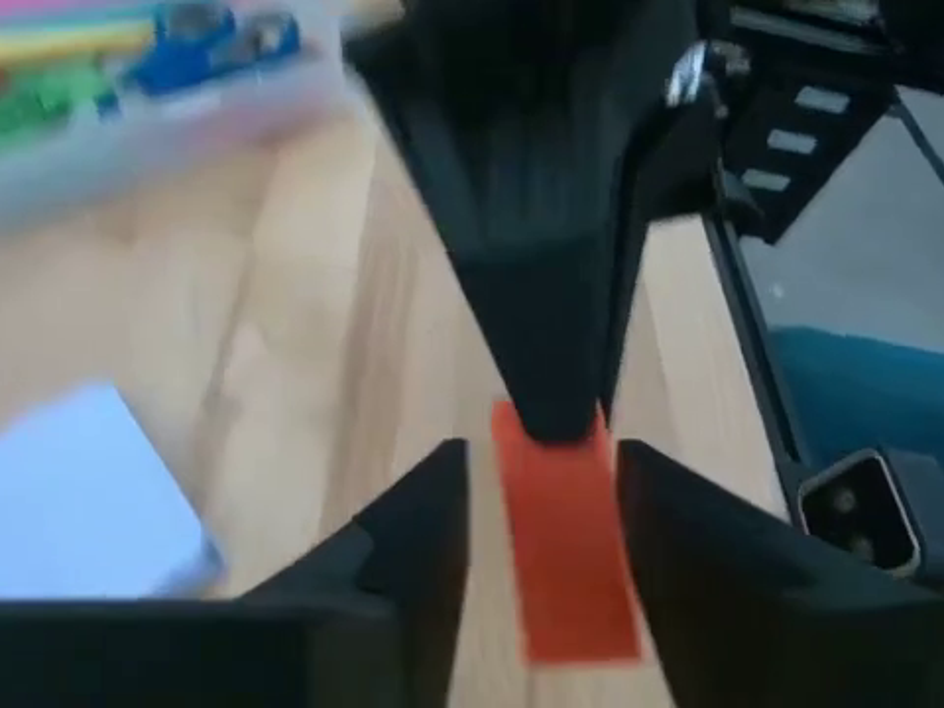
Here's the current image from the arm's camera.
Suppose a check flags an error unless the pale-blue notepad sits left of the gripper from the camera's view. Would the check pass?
Yes
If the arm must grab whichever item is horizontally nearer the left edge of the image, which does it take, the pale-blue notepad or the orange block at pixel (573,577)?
The pale-blue notepad
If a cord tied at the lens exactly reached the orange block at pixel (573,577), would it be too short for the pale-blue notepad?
Yes
